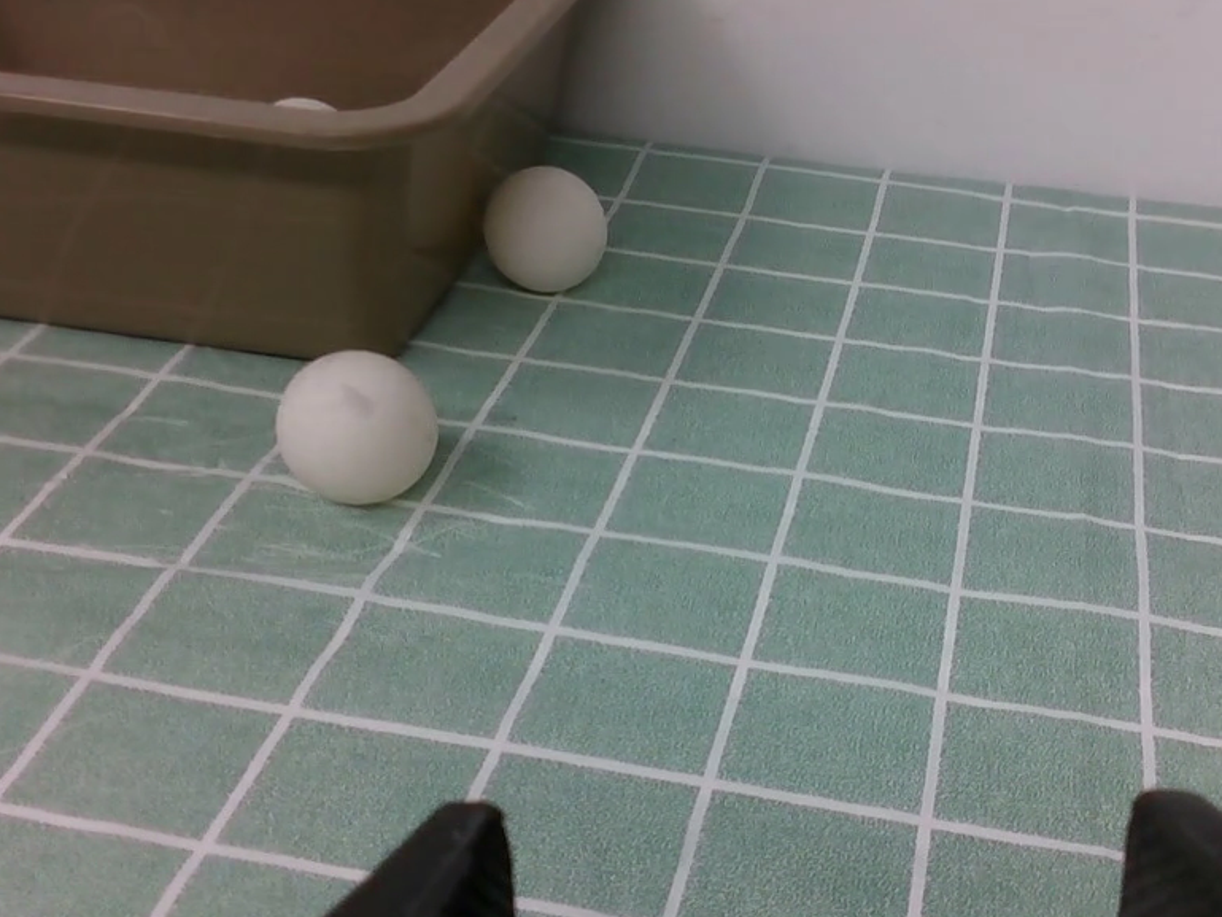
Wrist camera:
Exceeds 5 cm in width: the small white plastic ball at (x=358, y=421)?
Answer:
No.
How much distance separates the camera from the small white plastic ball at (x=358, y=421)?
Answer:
35.6 cm.
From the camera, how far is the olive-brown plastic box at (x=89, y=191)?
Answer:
38.7 cm.
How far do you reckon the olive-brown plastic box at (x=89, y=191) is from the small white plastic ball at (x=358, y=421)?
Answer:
10.7 cm.
